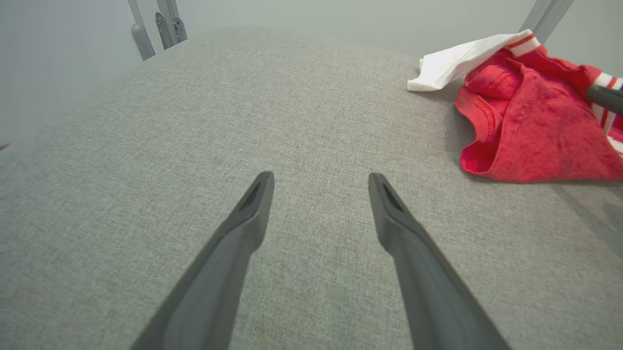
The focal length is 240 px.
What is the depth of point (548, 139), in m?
0.179
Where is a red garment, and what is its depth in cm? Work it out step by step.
Position in the image: (541, 142)
Endpoints: (539, 44), (539, 180)
Size in pixels = 180 - 44 = 136 px
Actual size ≈ 11.0 cm
Distance = focal length × actual size / size in pixels = 240 × 11.0 / 136 = 19.4 cm
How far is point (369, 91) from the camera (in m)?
0.260
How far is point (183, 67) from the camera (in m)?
0.280
